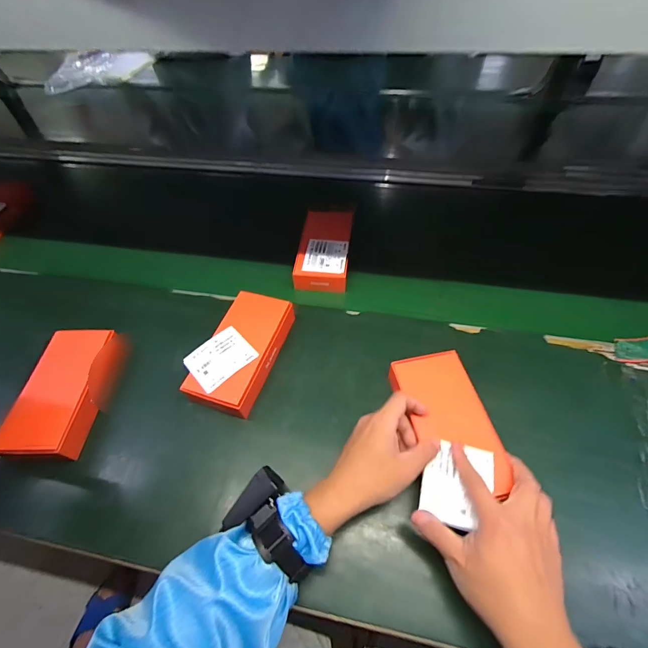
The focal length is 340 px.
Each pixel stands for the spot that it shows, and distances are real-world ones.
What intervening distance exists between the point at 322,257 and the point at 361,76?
5.282ft

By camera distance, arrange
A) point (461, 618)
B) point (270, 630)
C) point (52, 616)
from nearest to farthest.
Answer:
point (270, 630) < point (461, 618) < point (52, 616)

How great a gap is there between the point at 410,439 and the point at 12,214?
50.30 inches

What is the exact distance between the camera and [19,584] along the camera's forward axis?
3.074 feet

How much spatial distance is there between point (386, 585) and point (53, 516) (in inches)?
20.67

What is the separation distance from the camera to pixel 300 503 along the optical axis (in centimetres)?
33.6

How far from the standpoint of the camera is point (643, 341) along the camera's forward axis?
0.53m

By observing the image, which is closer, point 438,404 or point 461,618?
point 461,618

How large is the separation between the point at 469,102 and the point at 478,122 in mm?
126

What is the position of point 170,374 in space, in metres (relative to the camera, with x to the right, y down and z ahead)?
(-0.295, 0.098, 0.649)

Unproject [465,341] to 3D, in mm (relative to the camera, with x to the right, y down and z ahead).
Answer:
(223, 28, 538)

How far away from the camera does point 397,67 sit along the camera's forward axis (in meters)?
1.84

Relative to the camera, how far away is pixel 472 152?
2.14 metres

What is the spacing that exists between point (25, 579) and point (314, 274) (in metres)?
1.21

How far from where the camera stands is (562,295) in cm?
72.2

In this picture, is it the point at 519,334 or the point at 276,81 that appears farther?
the point at 276,81

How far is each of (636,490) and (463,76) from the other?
2213 mm

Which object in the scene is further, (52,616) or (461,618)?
(52,616)

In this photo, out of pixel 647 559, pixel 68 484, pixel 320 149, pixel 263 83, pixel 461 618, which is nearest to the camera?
pixel 461 618

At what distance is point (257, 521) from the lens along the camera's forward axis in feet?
1.14

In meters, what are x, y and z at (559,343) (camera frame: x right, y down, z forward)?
(0.374, 0.032, 0.543)

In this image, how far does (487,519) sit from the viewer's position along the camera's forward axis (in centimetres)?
32.5

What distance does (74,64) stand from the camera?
197.2 cm
